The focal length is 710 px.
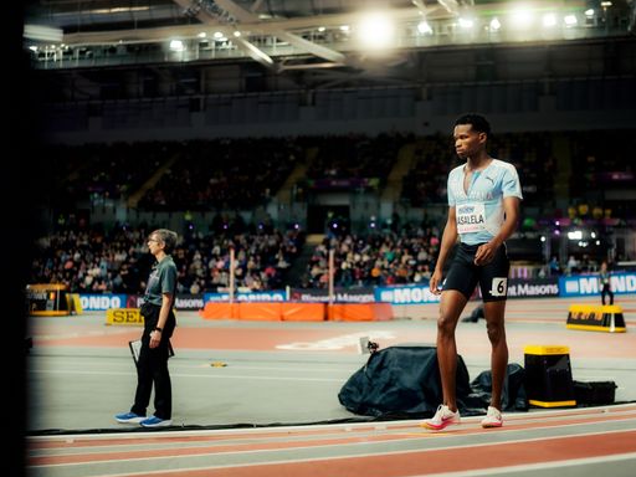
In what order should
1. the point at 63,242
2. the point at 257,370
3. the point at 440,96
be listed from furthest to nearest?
1. the point at 440,96
2. the point at 63,242
3. the point at 257,370

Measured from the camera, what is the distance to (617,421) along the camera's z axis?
532 centimetres

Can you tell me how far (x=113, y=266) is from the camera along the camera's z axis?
102 feet

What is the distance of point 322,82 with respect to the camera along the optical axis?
4066cm

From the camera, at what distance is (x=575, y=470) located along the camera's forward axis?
12.3ft

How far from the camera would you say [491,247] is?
4.96 metres

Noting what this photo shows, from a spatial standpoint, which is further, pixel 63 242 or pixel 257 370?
pixel 63 242

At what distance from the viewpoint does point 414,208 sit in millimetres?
32470

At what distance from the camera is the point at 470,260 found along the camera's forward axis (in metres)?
5.20

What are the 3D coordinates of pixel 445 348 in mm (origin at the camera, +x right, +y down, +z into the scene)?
(932, 805, 5173)

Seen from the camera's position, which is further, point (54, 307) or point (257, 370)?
point (54, 307)

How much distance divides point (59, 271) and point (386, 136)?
18.3 meters

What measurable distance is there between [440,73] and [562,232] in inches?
595

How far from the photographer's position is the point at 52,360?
11.2m

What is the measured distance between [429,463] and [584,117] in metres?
36.2

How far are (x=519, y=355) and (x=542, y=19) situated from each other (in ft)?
66.1

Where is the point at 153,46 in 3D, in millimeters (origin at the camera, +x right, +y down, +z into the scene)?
(-7885, -9195, 33963)

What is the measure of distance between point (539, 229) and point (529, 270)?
93.7 inches

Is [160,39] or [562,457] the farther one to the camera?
[160,39]

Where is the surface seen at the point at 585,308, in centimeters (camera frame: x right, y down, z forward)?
(622, 163, 1639)

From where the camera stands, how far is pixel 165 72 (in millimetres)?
41814

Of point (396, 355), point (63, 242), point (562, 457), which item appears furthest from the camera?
point (63, 242)

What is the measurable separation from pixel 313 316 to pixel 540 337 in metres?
8.28
